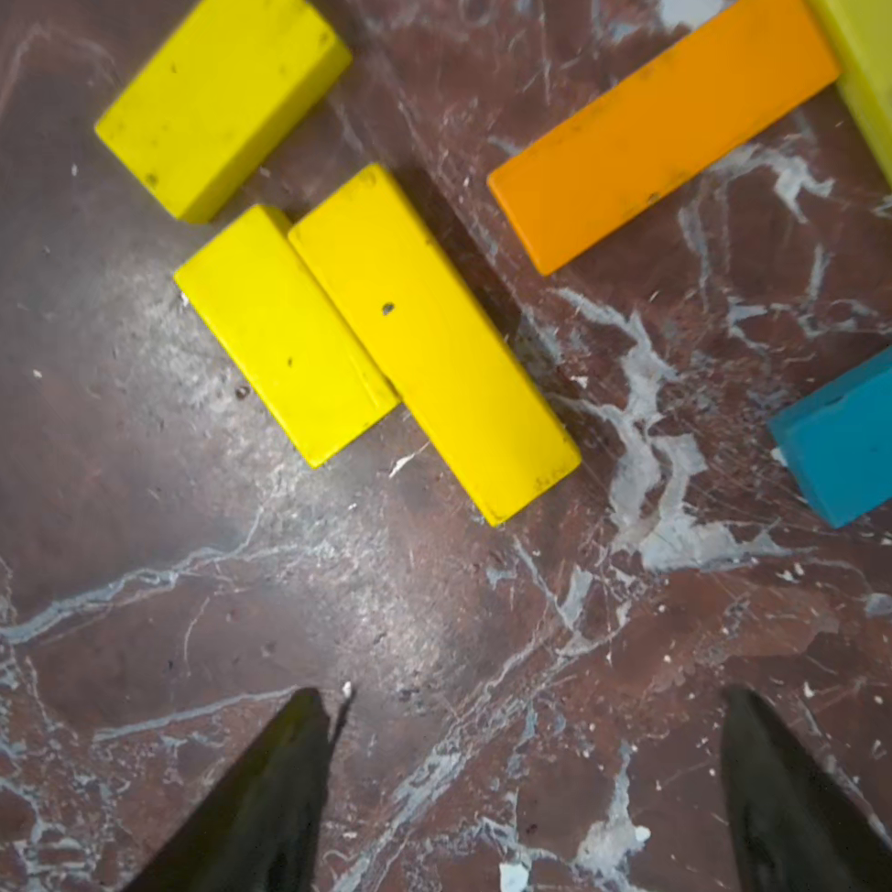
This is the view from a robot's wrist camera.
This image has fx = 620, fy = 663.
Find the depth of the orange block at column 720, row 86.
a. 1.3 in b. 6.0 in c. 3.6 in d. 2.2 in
b
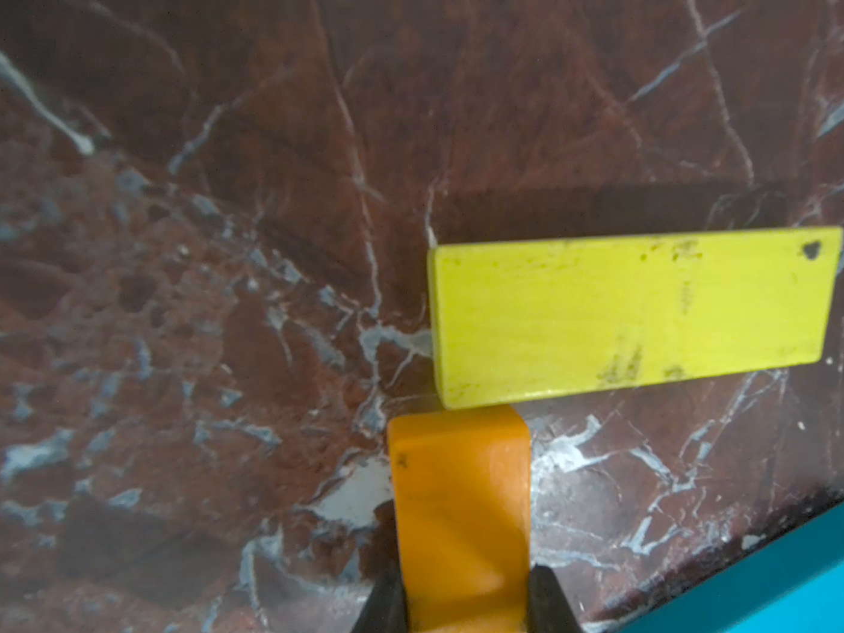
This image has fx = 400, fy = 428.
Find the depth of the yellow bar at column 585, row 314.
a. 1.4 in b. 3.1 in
b
